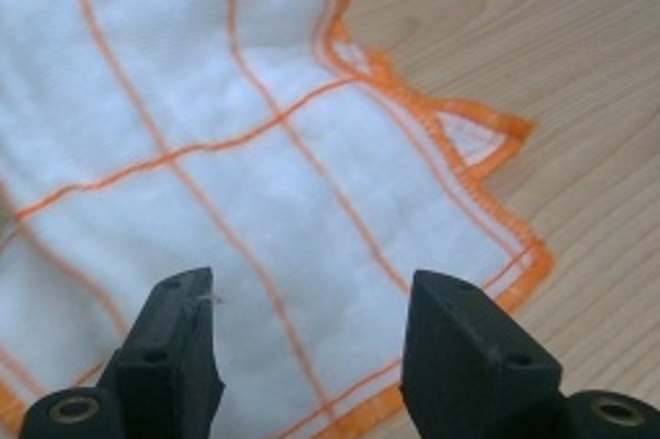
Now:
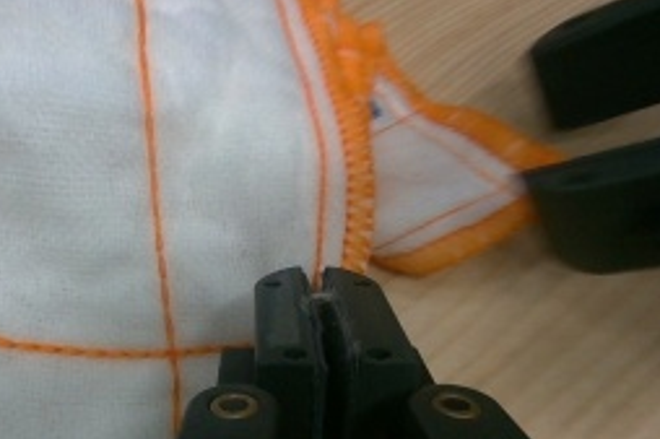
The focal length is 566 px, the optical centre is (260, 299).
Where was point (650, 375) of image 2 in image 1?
[652, 347]
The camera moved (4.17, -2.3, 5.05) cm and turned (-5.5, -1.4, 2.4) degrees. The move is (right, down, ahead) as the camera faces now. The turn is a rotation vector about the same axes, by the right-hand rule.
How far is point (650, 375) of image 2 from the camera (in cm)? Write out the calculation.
Match in image 1: (652, 347)
Lens distortion: small
Without the rotation = (652, 347) rotated by (5.5, 1.4, -2.4) degrees = (672, 276)
Shift in y = 276 − 375 = -99 px
Pixels from centre = 276 − 299 = -23 px
Depth = (focal length × move down − pixels from centre × move ahead) ÷ shift = (566 × (-2.3) − (-23) × 5.05) ÷ (-99) = (-1301.8 − (-116.15)) ÷ (-99) = -1185.65 ÷ (-99) = 12.0 cm
